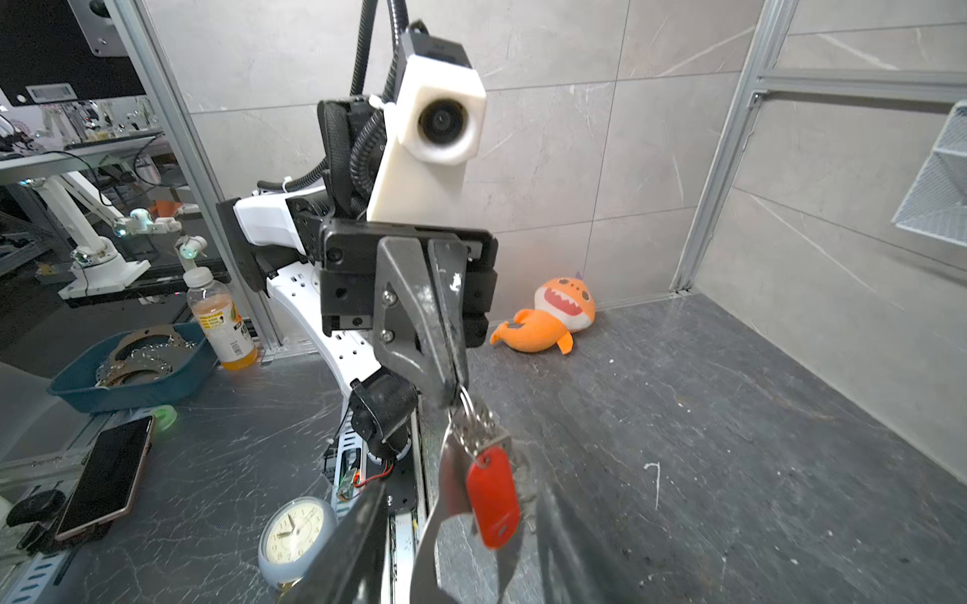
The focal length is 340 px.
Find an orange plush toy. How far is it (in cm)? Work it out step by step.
Location: (562, 313)
Edge pixels: (521, 351), (586, 289)
Size in pixels = √((586 - 521)² + (351 - 289)²) = 90 px
True size ≈ 18.1 cm
Distance = focal length · true size / size in pixels = 340 · 18.1 / 90 = 68.4 cm
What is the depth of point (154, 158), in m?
0.715
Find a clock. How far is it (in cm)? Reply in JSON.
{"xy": [300, 527], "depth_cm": 40.3}
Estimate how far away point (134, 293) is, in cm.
96.1
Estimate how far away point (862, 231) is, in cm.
54.8
